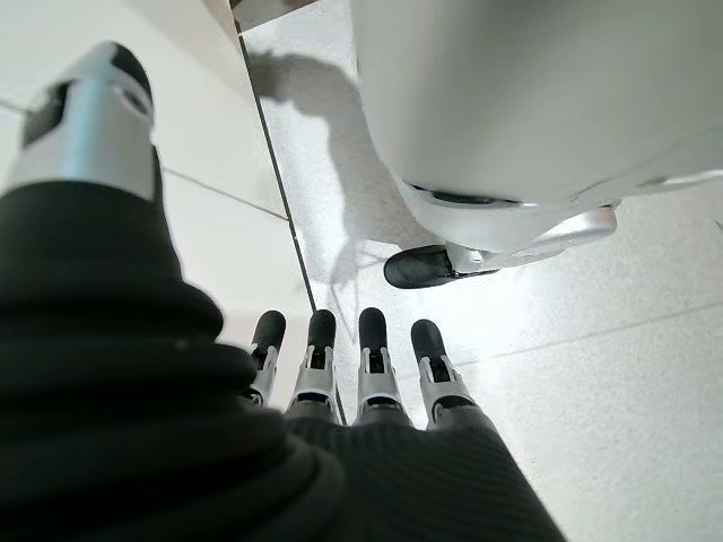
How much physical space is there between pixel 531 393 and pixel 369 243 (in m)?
0.33

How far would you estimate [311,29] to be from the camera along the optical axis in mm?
633

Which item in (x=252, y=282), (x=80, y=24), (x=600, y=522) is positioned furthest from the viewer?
(x=600, y=522)

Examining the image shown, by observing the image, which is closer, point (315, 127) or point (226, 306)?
point (226, 306)

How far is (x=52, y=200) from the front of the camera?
5.8 centimetres

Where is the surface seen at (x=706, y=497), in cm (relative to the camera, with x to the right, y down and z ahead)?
(50.8, 33.9, 49.4)

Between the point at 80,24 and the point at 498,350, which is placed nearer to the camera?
the point at 80,24

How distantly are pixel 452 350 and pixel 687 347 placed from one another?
0.32 m

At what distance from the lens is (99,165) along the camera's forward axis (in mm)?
66

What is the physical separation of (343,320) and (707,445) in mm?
532

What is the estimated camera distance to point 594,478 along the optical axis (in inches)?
20.15

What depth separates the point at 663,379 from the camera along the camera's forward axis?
51.6cm

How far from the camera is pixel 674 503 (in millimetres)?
498

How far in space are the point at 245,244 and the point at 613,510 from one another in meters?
0.62

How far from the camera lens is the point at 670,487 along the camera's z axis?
501 mm

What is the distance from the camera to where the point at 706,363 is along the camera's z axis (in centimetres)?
51.0

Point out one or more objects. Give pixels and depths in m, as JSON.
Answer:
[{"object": "floor", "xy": [610, 418], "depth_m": 0.520}]

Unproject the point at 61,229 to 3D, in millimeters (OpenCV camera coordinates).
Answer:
(-42, -3, 55)
